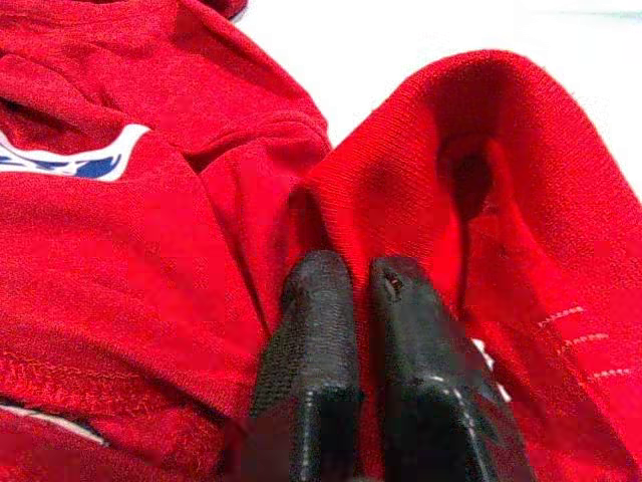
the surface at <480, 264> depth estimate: 4 in
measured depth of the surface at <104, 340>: 3 in
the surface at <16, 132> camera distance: 6 in
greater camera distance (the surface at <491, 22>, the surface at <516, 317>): The surface at <491, 22>
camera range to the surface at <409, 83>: 4 in
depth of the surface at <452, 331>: 3 in
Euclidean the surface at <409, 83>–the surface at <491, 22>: 5 in
